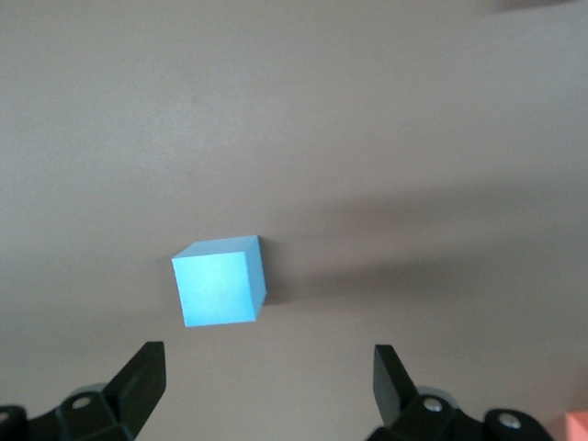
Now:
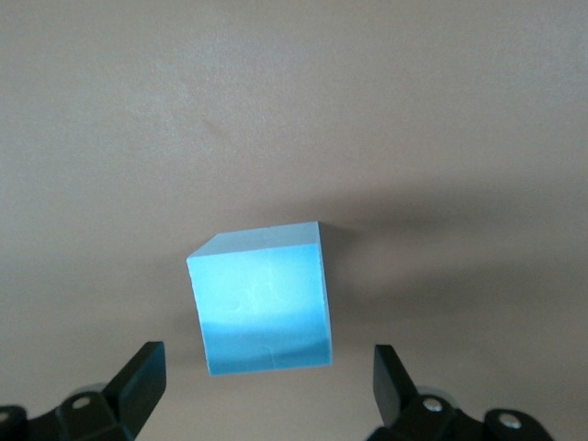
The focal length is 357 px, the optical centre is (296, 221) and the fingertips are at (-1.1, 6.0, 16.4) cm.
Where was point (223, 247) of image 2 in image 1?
[197, 251]
